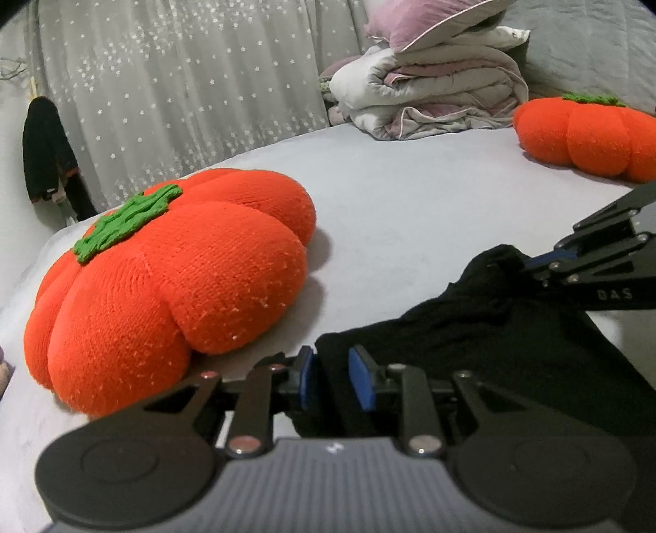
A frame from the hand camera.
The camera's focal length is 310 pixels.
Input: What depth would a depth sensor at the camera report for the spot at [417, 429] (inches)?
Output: Depth: 2.5 inches.
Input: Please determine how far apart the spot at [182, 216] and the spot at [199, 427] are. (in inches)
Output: That's roughly 8.7 inches.
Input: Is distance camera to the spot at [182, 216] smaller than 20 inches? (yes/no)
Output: yes
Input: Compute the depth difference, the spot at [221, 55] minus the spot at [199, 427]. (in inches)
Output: It's 57.1 inches deeper.
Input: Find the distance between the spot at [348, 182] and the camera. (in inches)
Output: It's about 20.1 inches away.
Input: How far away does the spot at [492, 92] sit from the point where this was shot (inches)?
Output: I'd estimate 26.4 inches.
